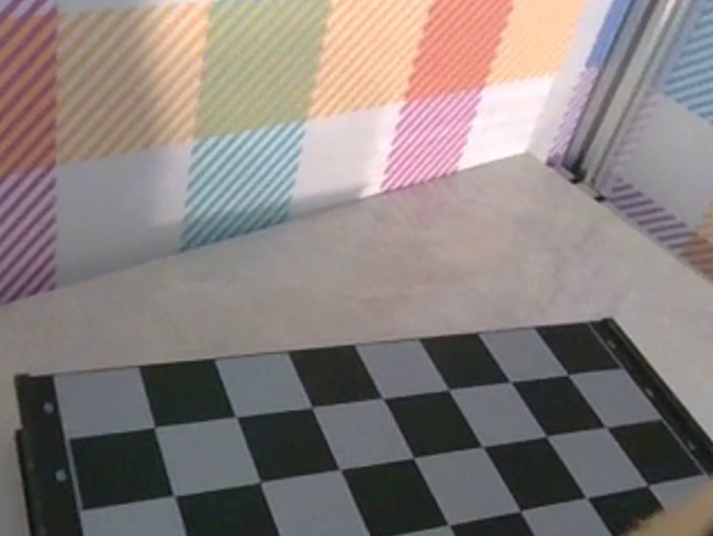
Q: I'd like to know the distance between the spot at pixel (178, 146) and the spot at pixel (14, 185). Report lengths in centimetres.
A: Approximately 10.1 centimetres.
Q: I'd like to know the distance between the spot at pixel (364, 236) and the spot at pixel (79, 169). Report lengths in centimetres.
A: Approximately 21.8 centimetres.
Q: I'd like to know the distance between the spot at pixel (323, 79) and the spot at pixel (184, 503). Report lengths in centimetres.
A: Approximately 30.7 centimetres.
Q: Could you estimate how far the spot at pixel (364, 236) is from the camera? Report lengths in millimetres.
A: 636 millimetres, roughly.
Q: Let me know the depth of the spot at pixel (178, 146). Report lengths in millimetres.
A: Close to 528 millimetres.
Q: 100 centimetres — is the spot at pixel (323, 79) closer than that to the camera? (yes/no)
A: yes
